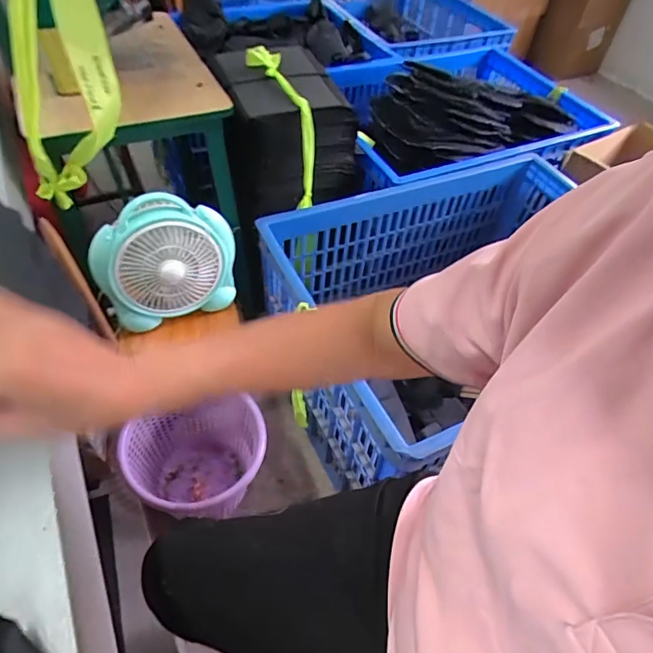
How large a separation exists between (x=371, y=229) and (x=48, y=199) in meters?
0.696

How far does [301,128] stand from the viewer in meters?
1.083

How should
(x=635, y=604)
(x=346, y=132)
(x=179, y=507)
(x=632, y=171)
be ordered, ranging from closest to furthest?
(x=635, y=604) → (x=632, y=171) → (x=179, y=507) → (x=346, y=132)

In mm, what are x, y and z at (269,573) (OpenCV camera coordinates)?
(-60, 263, 513)

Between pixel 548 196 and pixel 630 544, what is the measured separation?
1299 millimetres

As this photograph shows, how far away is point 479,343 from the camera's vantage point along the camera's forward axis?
32.0 cm

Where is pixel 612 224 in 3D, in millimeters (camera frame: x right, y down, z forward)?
(138, -49, 232)

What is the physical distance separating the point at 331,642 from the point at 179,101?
0.888 m

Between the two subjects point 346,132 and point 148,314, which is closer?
point 148,314

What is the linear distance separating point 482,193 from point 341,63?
638 millimetres

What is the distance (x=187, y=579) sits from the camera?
53.3cm

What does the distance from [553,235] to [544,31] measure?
270.6 centimetres

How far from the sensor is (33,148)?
73.1cm

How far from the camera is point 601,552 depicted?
20.8 cm

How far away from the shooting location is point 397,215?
119.4 cm

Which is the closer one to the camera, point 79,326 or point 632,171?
point 632,171

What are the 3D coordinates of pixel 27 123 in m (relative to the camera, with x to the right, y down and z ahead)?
(-0.457, -0.310, 0.739)

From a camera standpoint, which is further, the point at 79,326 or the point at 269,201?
the point at 269,201

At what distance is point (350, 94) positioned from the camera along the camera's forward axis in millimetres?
1537

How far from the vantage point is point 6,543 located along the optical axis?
39.2 centimetres

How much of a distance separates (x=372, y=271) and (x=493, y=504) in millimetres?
1071

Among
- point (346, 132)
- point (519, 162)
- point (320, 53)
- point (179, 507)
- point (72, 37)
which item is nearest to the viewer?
point (72, 37)

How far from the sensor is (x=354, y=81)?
148.4cm
